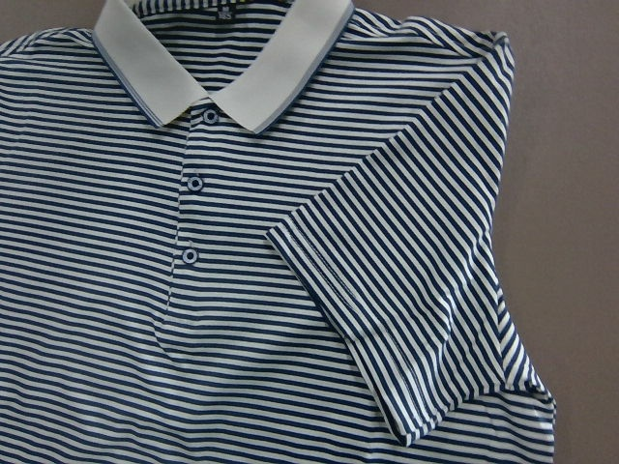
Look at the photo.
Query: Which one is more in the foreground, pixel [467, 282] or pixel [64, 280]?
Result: pixel [467, 282]
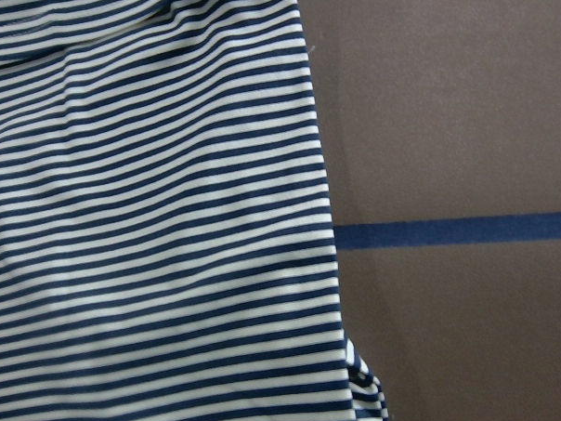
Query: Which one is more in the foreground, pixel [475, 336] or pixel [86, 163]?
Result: pixel [475, 336]
